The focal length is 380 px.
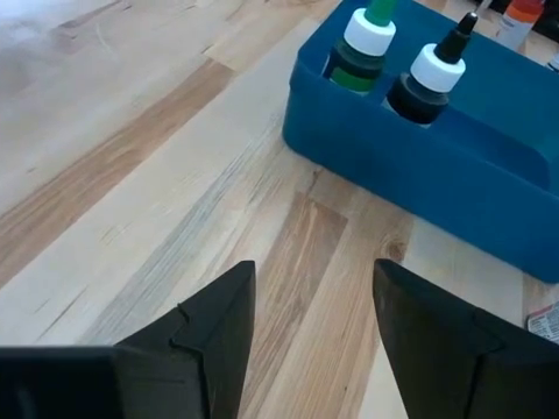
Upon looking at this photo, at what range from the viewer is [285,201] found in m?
0.250

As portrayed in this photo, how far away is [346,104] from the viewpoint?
228 millimetres

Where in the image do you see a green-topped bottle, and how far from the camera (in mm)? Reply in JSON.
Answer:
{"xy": [362, 52], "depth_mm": 218}

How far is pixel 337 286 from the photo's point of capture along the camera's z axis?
8.77 inches

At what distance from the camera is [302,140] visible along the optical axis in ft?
0.872

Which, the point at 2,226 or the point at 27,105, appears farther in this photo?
the point at 27,105

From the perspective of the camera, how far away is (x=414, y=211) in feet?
0.890

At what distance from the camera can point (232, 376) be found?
0.079 metres

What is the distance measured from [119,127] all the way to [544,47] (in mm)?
633

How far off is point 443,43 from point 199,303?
0.199 m

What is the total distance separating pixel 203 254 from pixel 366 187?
0.424 ft

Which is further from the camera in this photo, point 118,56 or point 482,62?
point 482,62

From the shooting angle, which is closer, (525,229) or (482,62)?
(525,229)

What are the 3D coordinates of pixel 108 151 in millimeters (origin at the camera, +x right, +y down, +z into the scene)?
(-106, -36, 236)

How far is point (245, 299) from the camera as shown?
0.087 m

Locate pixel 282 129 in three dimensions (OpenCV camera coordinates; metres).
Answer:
(0.002, -0.057, 0.273)

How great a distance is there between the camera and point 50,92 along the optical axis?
25.0 cm

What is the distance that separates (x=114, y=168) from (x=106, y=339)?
0.104 m
